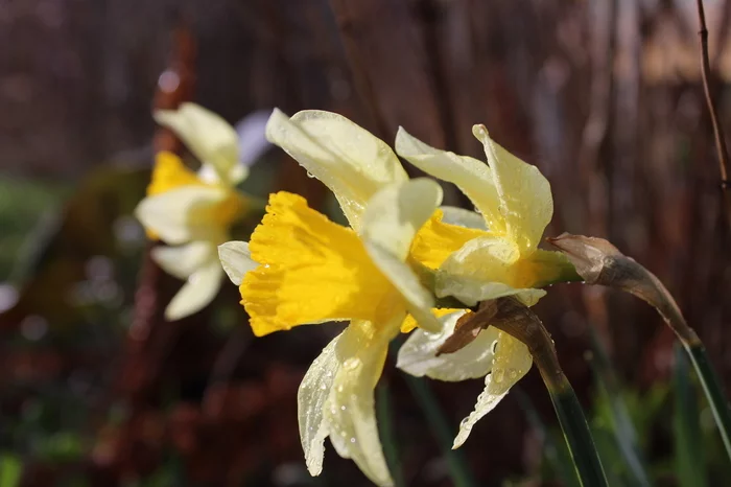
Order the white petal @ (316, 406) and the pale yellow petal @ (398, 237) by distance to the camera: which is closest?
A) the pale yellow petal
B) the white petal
A
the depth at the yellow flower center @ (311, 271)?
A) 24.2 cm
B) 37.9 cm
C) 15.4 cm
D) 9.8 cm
A
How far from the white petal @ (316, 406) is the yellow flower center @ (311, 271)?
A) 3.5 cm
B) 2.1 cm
A
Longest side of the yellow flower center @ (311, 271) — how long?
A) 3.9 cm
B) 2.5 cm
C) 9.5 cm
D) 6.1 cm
A
